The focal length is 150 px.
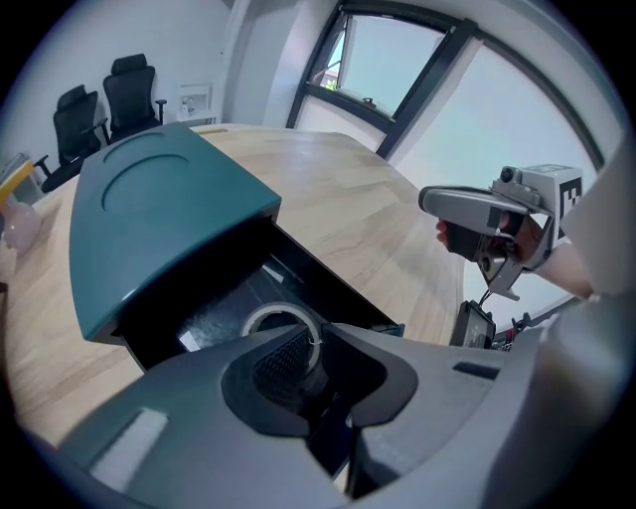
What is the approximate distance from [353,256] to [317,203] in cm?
10.6

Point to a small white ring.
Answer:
[269,319]

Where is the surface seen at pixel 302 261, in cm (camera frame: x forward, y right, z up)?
(12.6, -1.2, -0.8)

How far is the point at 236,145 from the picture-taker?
0.850 feet

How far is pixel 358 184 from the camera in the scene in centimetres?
33.9

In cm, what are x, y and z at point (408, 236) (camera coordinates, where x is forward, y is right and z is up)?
(29.6, 20.0, 3.6)

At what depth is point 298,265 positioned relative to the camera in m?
0.135

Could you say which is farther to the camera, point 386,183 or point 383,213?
point 386,183

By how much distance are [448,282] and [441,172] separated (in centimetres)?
88.8

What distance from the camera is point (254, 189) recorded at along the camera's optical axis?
105 mm

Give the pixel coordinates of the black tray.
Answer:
(215, 308)

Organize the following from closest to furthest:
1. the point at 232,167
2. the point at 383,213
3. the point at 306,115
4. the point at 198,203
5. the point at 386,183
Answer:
the point at 198,203 < the point at 232,167 < the point at 383,213 < the point at 386,183 < the point at 306,115

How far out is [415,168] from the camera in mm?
821

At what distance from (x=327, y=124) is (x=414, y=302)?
4.633 ft

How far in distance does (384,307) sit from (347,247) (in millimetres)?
95

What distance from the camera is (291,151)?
0.319 m

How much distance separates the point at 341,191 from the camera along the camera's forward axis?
28.8 cm

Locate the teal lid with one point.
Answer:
(164, 224)

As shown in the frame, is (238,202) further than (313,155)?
No

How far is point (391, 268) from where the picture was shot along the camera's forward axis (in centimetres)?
21.7
